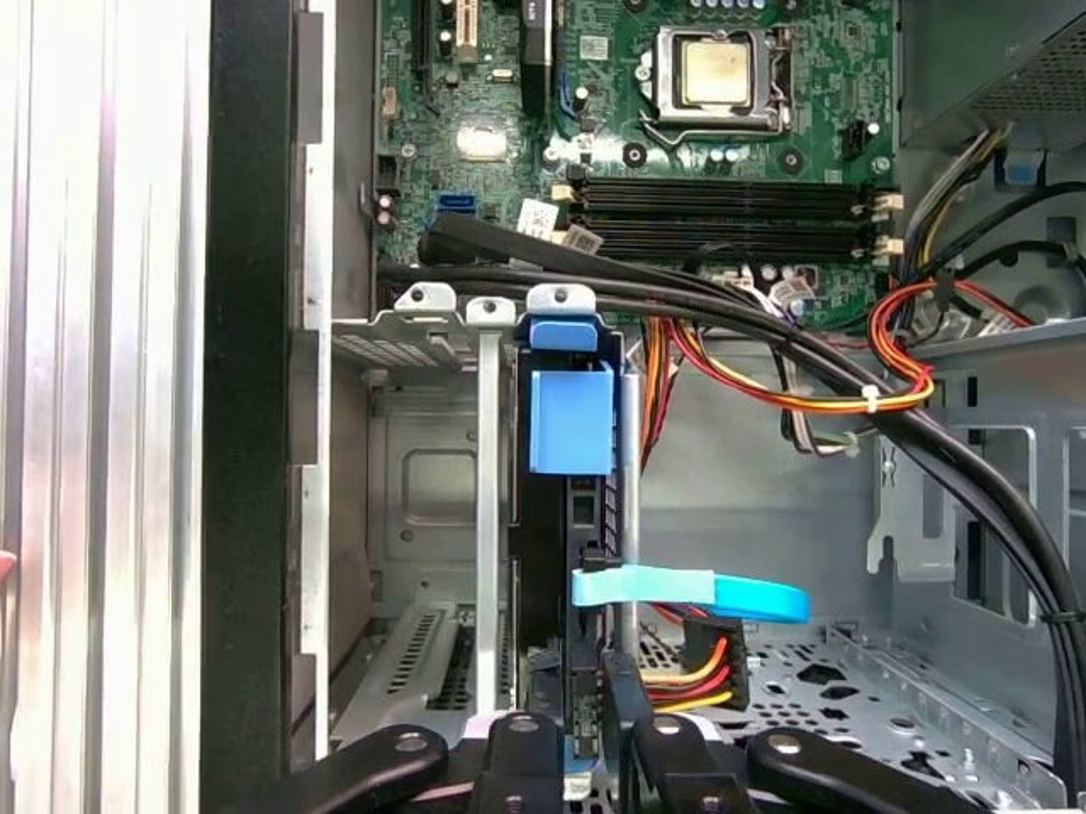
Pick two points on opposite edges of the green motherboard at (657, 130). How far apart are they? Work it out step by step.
True size ≈ 24.5 cm
Opposite edges: (380, 130), (893, 130)
Size in the image = 893 - 380 = 513 px
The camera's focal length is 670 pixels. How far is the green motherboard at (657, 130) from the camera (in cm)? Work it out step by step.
Distance from the camera = focal length * true size / size in the image = 670 * 24.5 / 513 = 32.0 cm
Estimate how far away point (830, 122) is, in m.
0.320
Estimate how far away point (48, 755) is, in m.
0.318
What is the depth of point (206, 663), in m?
0.149
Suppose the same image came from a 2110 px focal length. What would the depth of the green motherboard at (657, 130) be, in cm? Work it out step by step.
Distance from the camera = focal length * true size / size in the image = 2110 * 24.5 / 513 = 100.8 cm
